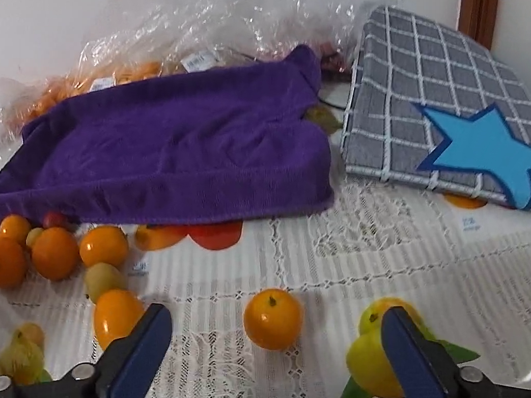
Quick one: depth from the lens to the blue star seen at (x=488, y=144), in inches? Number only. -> 9.5
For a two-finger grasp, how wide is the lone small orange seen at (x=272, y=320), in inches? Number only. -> 1.2
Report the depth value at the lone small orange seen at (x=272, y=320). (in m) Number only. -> 0.147
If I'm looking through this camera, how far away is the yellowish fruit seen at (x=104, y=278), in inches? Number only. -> 6.8
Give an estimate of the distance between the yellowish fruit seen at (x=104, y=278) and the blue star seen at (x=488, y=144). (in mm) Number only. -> 335
